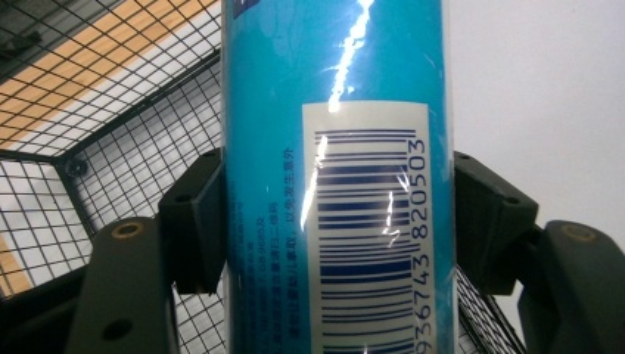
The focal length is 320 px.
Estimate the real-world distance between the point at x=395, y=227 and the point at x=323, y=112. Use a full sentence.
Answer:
The distance from the point at x=395, y=227 to the point at x=323, y=112 is 2.9 cm.
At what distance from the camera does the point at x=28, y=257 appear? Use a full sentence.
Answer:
The point at x=28, y=257 appears at a camera distance of 22.7 cm.
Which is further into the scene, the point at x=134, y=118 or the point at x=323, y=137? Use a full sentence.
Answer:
Checking the point at x=134, y=118 against the point at x=323, y=137, the farther from the camera turns out to be the point at x=134, y=118.
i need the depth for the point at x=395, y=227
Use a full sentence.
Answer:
The depth of the point at x=395, y=227 is 6.9 cm.
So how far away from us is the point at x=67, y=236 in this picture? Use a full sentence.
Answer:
Looking through the camera, the point at x=67, y=236 is about 23.6 cm away.
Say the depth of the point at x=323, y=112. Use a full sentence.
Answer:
The range from the camera to the point at x=323, y=112 is 6.8 cm.
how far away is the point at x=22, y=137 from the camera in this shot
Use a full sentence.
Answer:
As far as I can tell, the point at x=22, y=137 is 22.9 cm from the camera.
